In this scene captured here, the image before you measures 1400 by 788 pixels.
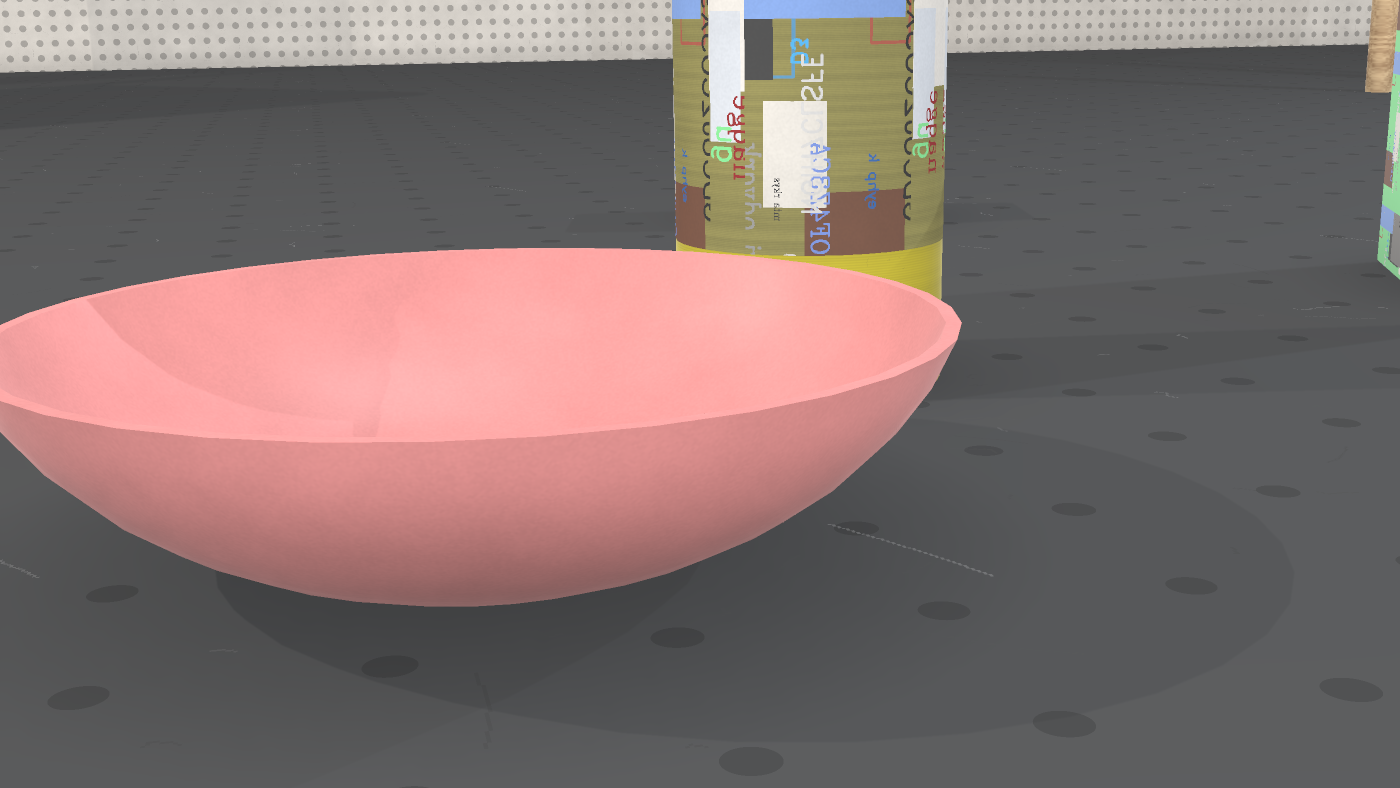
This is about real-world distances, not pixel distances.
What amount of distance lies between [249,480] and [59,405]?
0.103 metres

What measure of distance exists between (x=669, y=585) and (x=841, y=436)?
0.054 metres

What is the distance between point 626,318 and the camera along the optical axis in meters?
0.406

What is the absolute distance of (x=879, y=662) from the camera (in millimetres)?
268

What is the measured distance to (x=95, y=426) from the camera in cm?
24.6

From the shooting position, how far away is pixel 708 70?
433mm

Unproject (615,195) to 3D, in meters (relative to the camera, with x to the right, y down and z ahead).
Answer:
(-0.048, -0.112, 0.924)

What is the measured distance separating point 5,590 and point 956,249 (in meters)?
0.479

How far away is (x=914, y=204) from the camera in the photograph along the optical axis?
0.440 meters

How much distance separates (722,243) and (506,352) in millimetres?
71

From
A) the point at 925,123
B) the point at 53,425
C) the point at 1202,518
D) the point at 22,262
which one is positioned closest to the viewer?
the point at 53,425

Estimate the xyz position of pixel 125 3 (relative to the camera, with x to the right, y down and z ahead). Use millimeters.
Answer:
(-1024, -696, 2917)

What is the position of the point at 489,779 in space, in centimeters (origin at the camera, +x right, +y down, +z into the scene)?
(-2.9, 5.4, 22.9)

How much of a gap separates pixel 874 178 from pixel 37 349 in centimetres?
21.1

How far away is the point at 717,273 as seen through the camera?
0.400 metres

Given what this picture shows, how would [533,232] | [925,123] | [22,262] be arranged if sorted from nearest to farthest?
[925,123]
[22,262]
[533,232]

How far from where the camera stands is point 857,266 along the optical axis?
1.424 ft

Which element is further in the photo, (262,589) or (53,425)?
(262,589)

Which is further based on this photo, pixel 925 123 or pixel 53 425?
pixel 925 123

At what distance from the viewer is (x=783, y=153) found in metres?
0.427

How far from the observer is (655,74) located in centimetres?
247.7

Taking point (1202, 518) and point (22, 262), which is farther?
point (22, 262)

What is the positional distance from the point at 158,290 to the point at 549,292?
0.095m
